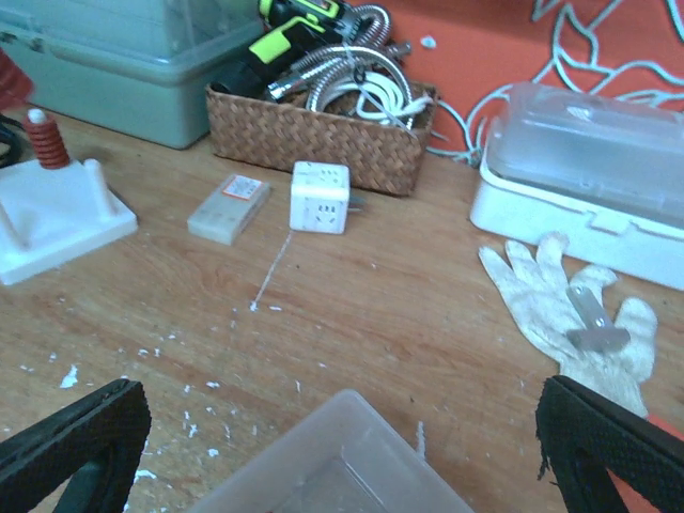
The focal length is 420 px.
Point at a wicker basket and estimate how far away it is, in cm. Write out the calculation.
Pixel: (258, 133)
Opposite edges: (209, 123), (424, 151)
Size in pixels = √((424 − 209)² + (151 − 123)²) = 217 px
Physical size ≈ 25.4 cm
Depth = focal length × physical size ÷ size in pixels = 420 × 25.4 ÷ 217 = 49.2 cm
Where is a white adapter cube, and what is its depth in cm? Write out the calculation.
Pixel: (322, 189)
Opposite edges: (317, 231), (323, 164)
Size in pixels = √((323 − 317)² + (231 − 164)²) = 67 px
Physical size ≈ 7.0 cm
Depth = focal length × physical size ÷ size in pixels = 420 × 7.0 ÷ 67 = 43.9 cm
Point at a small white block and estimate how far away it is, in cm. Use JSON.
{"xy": [229, 208], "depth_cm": 42.7}
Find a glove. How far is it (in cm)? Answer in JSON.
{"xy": [532, 285], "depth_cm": 41.3}
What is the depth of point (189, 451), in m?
0.27
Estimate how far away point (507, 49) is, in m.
0.52
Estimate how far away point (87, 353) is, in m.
0.31
